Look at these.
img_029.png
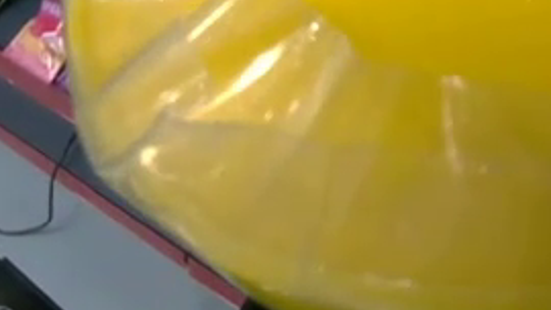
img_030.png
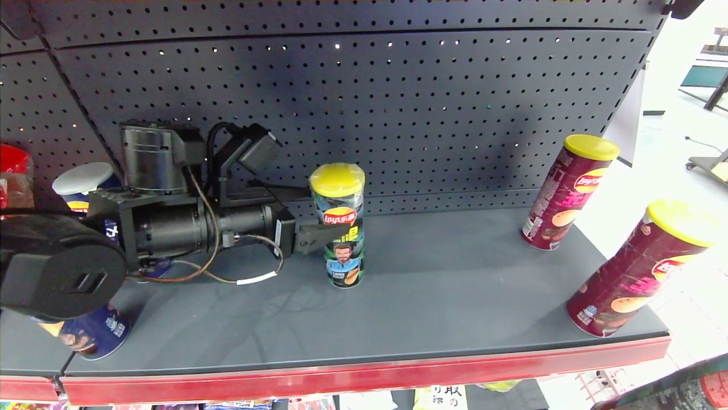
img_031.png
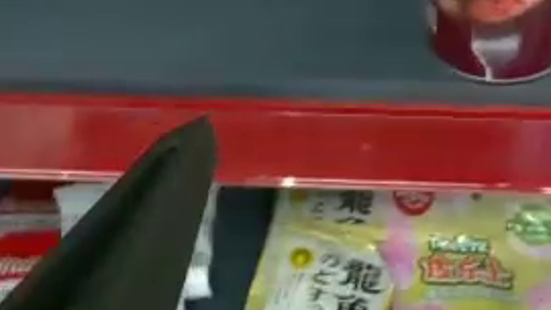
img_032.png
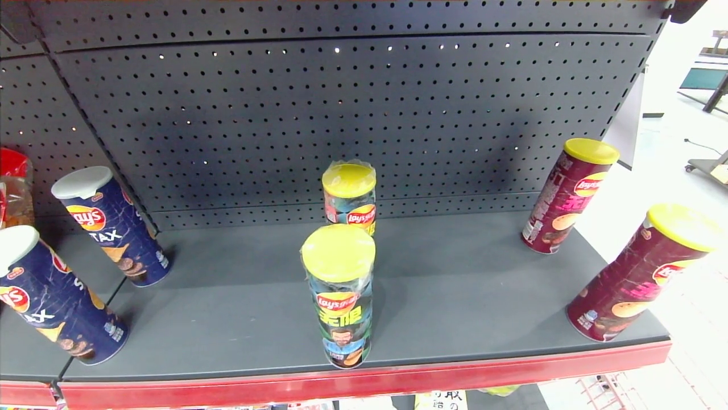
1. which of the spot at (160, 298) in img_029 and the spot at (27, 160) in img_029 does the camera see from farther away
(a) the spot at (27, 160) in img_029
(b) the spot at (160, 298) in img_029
(a) the spot at (27, 160) in img_029
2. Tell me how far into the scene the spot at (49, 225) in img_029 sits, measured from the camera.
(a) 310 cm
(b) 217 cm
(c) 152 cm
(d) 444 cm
(c) 152 cm
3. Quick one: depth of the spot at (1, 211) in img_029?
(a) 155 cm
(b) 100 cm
(a) 155 cm
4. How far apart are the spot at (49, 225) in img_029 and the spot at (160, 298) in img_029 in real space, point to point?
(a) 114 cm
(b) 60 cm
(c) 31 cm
(c) 31 cm
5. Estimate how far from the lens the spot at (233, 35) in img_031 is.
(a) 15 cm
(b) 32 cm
(b) 32 cm
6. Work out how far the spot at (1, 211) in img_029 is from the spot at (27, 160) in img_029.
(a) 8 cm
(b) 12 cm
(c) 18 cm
(b) 12 cm
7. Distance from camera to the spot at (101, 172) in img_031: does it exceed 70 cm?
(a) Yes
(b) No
(b) No
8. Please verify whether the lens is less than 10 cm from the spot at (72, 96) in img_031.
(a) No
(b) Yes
(a) No
